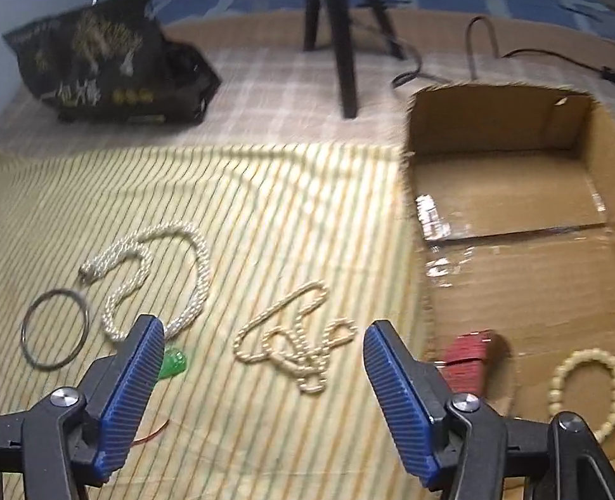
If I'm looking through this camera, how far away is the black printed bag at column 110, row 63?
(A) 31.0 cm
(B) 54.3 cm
(A)
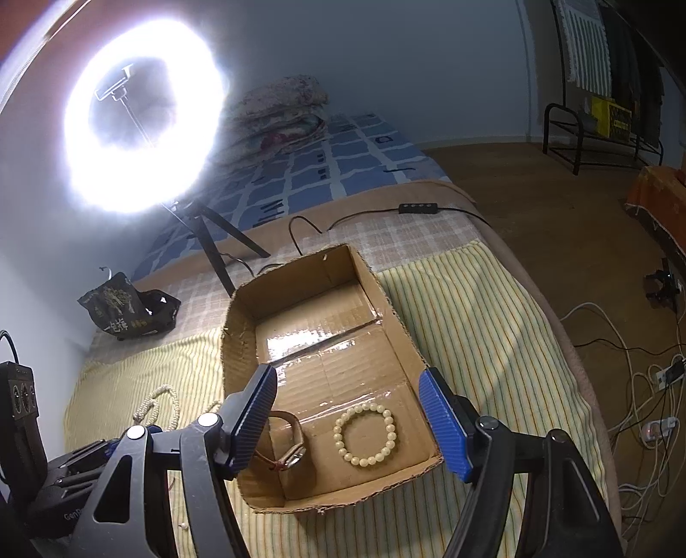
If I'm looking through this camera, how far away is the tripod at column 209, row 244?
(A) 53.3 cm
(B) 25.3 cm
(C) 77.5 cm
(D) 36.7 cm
(D)
